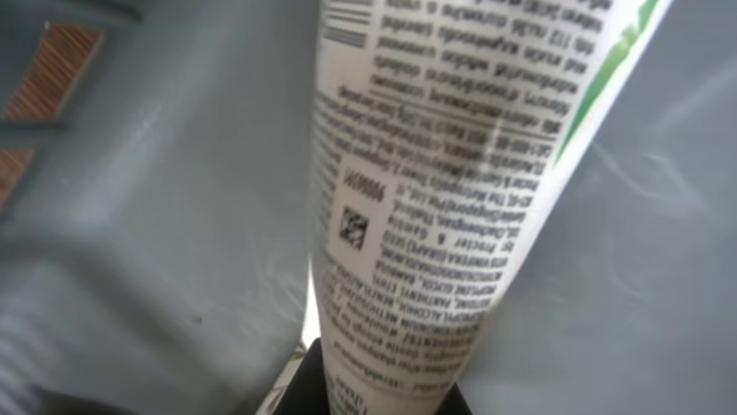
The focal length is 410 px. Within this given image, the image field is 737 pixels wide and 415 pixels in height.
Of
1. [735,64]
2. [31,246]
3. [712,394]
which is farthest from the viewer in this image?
[31,246]

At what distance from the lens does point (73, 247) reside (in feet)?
0.43

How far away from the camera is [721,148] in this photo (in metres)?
0.09

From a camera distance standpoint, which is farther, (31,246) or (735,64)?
(31,246)

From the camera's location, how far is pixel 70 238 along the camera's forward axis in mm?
129

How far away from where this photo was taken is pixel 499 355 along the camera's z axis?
0.12 m

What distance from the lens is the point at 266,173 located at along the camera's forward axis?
11.1cm

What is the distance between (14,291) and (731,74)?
0.704 feet

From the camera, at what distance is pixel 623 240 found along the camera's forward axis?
0.10 m

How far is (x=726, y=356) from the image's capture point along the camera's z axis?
0.10m

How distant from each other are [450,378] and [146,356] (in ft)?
0.39

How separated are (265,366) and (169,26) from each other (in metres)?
0.10

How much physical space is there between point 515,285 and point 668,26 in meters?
0.07

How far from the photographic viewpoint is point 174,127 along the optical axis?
111 mm

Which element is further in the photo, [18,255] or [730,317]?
[18,255]

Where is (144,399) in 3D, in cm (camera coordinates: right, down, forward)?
(-8.3, 7.1, 14.7)

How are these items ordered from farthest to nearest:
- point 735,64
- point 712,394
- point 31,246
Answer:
1. point 31,246
2. point 712,394
3. point 735,64

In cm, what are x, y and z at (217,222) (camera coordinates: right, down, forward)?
(-4.4, 0.4, 11.8)

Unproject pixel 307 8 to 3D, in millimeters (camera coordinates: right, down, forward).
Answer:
(-14, -47, 96)

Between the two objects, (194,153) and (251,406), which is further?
(251,406)

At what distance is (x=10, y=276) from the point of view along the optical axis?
0.443ft

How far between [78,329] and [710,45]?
0.20 metres
